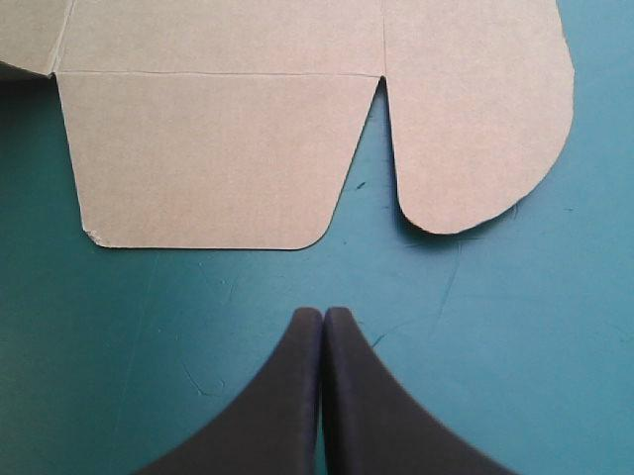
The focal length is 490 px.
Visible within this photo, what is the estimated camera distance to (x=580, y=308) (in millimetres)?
217

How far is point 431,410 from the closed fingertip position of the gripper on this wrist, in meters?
0.108

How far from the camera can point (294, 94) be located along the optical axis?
0.254m

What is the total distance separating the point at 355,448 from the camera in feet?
0.213

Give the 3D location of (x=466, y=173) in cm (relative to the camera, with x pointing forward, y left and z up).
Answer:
(23.3, -7.1, 1.9)

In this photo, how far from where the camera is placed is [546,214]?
23.1 cm

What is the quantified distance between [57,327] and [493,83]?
240 millimetres

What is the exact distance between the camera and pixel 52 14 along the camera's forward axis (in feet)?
0.891

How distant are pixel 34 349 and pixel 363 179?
17.0 centimetres

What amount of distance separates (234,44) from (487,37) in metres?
0.134

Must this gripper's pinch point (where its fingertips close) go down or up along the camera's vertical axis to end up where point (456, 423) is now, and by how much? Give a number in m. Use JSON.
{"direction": "down", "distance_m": 0.054}

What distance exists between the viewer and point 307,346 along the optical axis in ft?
0.318

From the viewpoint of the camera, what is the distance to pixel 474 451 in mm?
66

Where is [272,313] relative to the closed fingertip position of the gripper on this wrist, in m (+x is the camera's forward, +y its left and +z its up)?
(0.099, 0.021, -0.013)

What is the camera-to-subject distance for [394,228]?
0.232 meters

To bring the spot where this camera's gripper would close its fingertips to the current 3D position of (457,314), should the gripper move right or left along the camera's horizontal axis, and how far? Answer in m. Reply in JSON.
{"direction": "right", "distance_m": 0.061}

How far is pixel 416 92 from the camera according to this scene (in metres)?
0.249

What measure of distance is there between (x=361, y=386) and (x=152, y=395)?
16.0 cm

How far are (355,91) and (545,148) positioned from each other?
97mm

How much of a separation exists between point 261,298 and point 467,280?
0.309 ft

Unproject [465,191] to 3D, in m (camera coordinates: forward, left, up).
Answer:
(0.232, -0.071, 0.011)

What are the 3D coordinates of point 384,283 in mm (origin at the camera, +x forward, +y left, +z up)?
(224, -31, -32)
